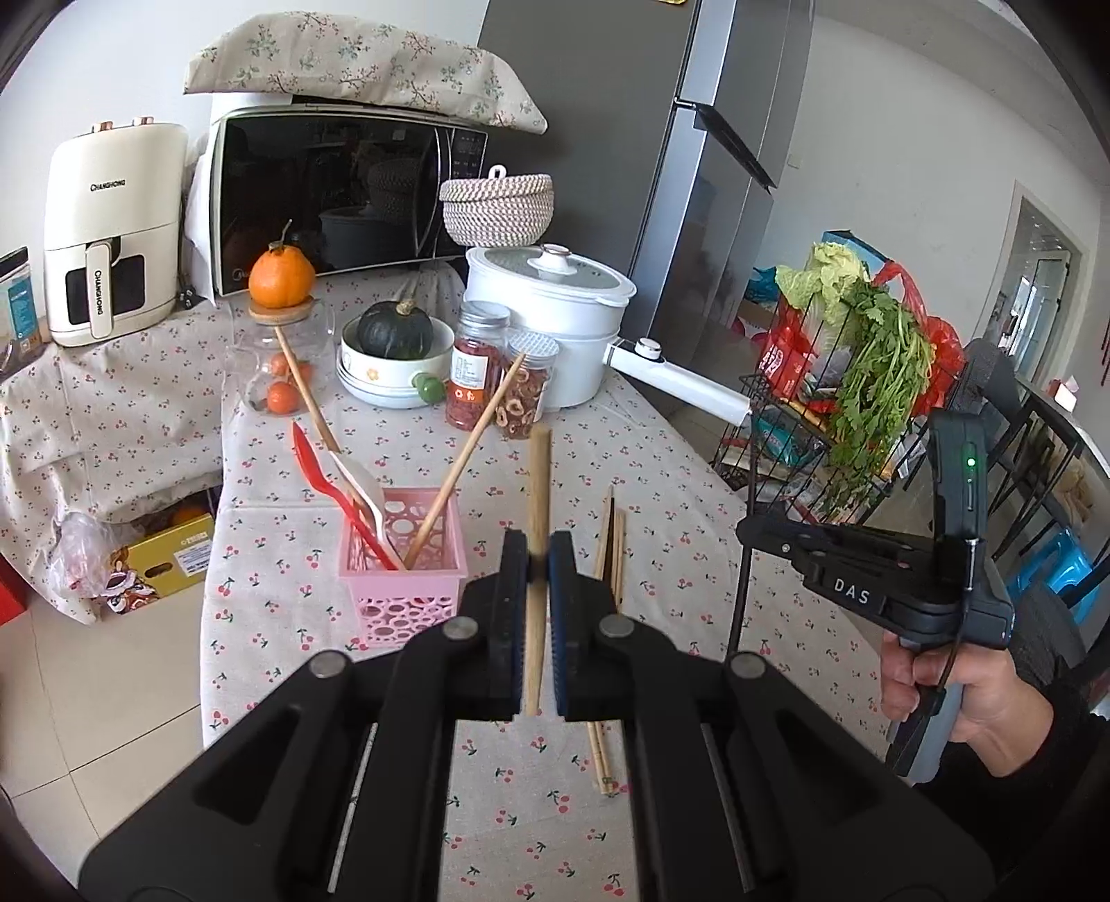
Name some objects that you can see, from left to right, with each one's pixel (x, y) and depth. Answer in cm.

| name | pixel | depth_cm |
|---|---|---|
| glass jar | [259, 369] | 41.0 |
| orange pumpkin | [282, 277] | 38.1 |
| red spoon | [304, 454] | 22.9 |
| black microwave oven | [358, 186] | 50.2 |
| white spoon | [369, 489] | 25.6 |
| white bowl | [371, 372] | 46.8 |
| pink plastic basket | [391, 607] | 25.0 |
| white bowl | [394, 398] | 48.7 |
| dark green pumpkin | [402, 330] | 48.6 |
| glass jar | [477, 356] | 45.9 |
| woven basket | [499, 209] | 51.3 |
| glass jar | [521, 406] | 49.4 |
| white electric pot | [581, 302] | 47.7 |

